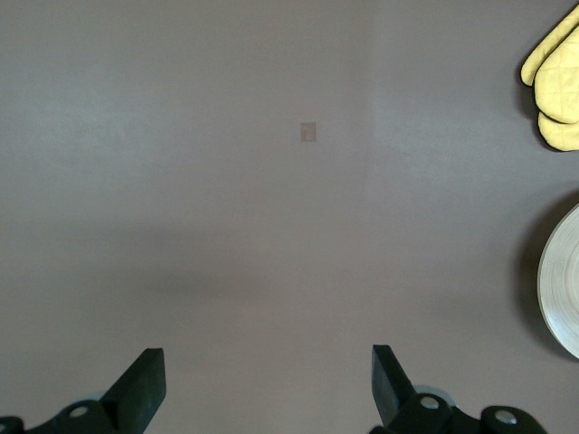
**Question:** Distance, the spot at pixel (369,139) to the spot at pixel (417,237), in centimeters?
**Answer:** I get 17.2 centimeters.

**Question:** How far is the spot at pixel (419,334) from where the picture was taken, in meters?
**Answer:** Roughly 0.576 meters from the viewpoint.

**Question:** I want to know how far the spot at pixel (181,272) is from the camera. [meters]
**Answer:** It's roughly 0.571 meters from the lens.

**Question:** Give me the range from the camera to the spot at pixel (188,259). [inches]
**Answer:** Estimated at 22.4 inches.

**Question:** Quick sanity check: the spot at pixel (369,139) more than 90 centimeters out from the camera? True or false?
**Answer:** false

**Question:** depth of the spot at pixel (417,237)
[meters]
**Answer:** Looks like 0.557 meters.

